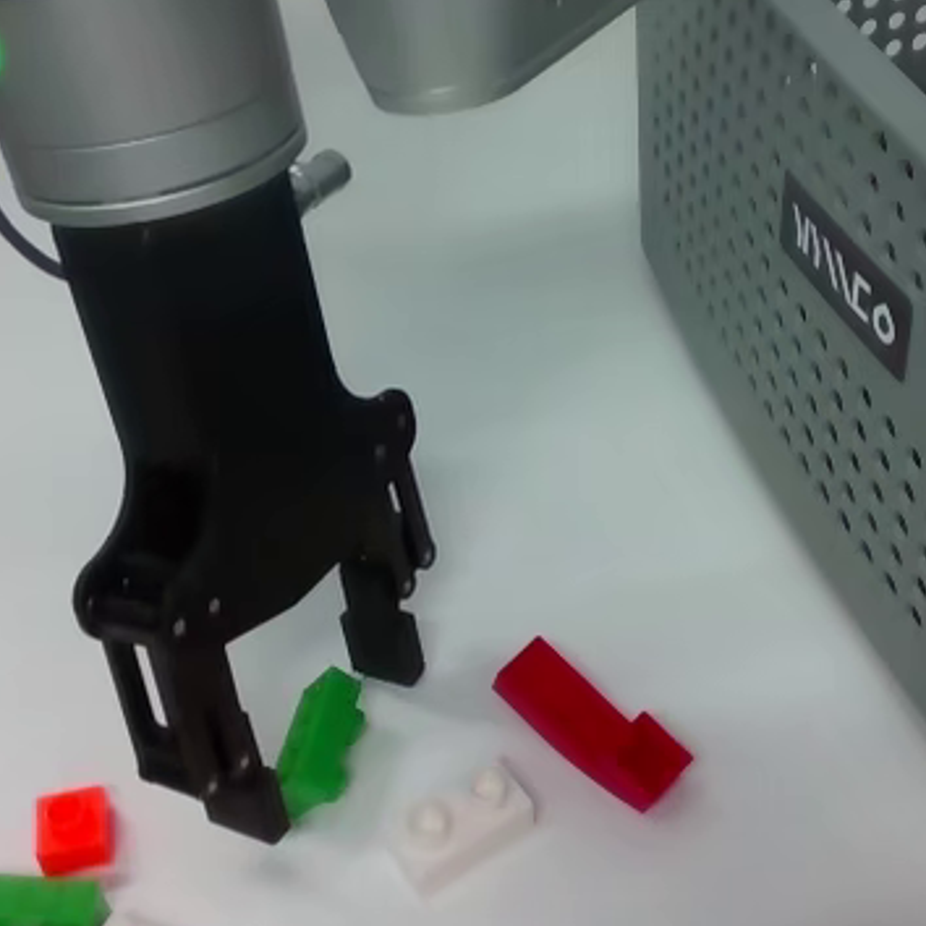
the red block located at (631, 757) breadth: 0.7 inches
longest side of the red block located at (631, 757): 1.9 inches
